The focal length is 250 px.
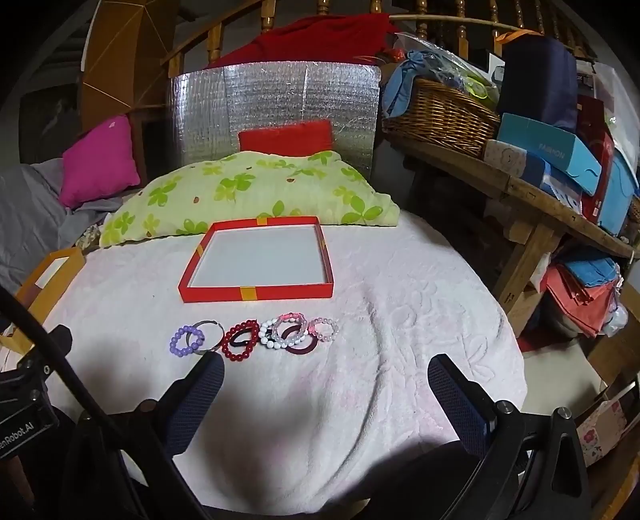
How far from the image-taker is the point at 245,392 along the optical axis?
0.271 m

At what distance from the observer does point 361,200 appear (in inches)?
24.20

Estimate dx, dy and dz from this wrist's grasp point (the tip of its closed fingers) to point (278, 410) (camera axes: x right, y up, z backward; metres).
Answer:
(-0.055, -0.114, -0.128)

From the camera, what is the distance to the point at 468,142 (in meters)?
0.593

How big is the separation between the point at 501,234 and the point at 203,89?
137.2 centimetres

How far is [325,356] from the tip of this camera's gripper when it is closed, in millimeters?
202

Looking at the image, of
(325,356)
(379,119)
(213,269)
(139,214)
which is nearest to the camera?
(325,356)

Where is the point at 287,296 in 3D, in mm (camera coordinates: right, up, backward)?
(-60, -24, -397)

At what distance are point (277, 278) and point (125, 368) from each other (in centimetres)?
31.0

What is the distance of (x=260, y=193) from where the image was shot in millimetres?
578

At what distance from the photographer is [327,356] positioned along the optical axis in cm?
32.0

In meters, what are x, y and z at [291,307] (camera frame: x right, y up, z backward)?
(-0.053, -0.041, -0.389)

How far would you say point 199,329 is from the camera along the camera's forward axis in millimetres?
338

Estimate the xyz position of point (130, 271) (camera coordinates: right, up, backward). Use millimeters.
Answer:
(-452, 26, -443)

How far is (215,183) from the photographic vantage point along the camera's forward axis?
58.0cm

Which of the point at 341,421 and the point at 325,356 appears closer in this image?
the point at 341,421

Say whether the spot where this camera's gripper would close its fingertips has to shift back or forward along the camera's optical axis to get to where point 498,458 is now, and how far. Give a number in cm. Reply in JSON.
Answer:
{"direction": "back", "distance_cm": 8.9}

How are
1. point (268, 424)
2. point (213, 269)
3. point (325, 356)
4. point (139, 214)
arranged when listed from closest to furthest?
point (268, 424), point (325, 356), point (213, 269), point (139, 214)

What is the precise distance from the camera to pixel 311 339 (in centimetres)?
34.0

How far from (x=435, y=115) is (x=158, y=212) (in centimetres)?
86.0

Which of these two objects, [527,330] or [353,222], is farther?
[527,330]

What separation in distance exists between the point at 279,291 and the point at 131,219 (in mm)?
546

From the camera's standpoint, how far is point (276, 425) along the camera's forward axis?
0.798ft

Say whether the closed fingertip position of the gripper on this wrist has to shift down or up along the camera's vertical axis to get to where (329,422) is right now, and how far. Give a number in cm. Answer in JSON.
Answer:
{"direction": "down", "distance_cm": 12.6}

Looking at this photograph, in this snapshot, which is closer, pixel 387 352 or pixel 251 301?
pixel 387 352

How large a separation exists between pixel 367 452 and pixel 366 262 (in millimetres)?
367

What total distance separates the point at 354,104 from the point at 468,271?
0.867 m
